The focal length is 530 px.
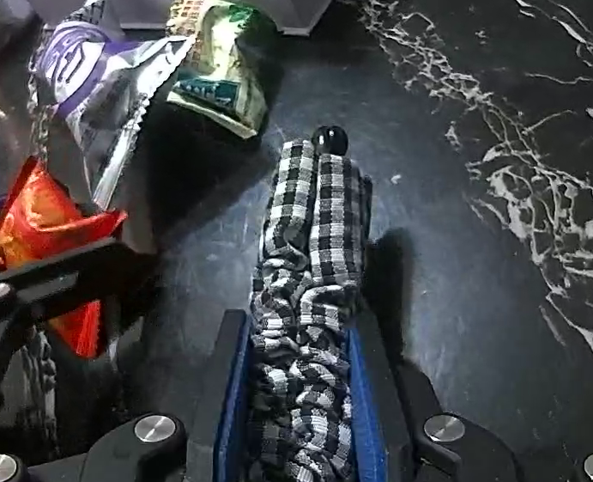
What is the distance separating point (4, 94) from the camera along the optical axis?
29.8cm

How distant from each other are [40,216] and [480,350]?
0.148 meters

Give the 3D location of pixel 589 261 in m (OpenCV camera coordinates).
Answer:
(0.079, 0.007, 0.127)

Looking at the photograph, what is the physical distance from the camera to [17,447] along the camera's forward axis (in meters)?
0.167

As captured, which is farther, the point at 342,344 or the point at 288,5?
the point at 288,5

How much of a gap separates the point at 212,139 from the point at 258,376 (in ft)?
0.384

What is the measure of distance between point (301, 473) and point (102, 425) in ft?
0.302

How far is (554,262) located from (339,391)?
2.77 inches

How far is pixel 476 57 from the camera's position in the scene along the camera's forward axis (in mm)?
172

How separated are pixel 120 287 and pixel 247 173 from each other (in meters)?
0.060

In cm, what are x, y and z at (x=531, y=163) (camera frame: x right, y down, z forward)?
(7.1, -2.2, 14.7)

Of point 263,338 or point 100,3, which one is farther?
point 100,3

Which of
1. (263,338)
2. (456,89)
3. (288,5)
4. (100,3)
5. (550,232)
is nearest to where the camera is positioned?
(263,338)

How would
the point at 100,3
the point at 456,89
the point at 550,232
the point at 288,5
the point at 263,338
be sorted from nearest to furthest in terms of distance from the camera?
1. the point at 263,338
2. the point at 550,232
3. the point at 456,89
4. the point at 288,5
5. the point at 100,3

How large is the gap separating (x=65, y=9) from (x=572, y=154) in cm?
29.0

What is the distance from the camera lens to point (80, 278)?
0.506ft

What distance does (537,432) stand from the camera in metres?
0.114

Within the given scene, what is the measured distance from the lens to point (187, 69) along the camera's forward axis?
0.632ft

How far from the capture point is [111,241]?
0.537 feet

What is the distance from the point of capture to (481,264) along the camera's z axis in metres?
0.140

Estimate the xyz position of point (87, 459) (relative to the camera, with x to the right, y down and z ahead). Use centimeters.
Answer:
(-3.2, 3.4, 7.2)

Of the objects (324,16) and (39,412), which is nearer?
(39,412)

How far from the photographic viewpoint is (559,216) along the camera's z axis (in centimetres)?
13.7
